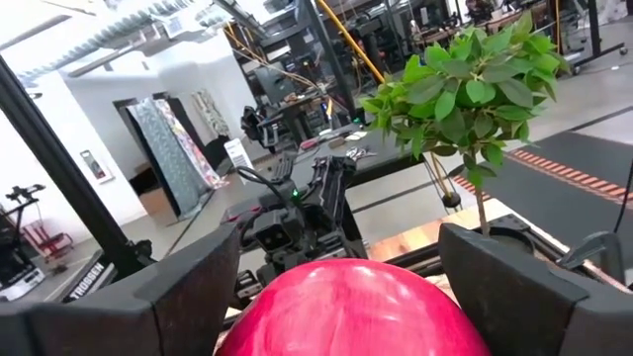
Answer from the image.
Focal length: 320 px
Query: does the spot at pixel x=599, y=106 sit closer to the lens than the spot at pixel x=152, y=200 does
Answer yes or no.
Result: Yes.
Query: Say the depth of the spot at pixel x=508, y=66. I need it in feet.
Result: 1.1
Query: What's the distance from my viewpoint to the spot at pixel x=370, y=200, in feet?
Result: 9.4
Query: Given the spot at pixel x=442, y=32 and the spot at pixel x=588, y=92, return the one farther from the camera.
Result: spot at pixel x=442, y=32
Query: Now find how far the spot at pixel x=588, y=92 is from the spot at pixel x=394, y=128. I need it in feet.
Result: 12.7
